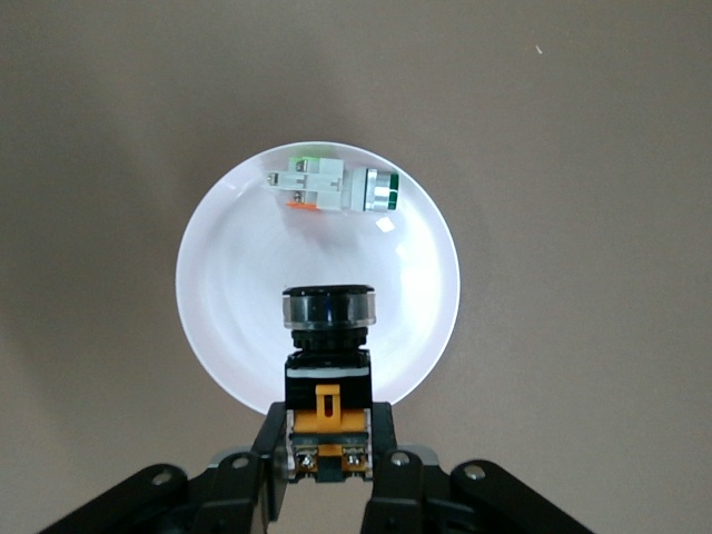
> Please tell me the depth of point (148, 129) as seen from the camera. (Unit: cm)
~29.4 centimetres
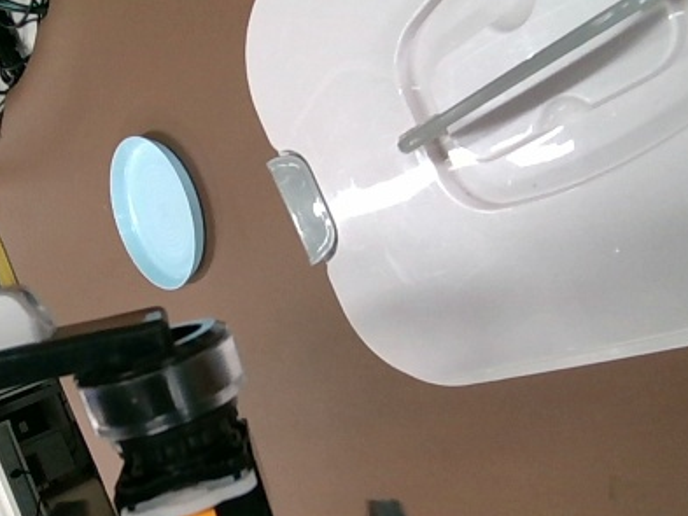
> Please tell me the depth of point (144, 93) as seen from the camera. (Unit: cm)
~76.1 centimetres
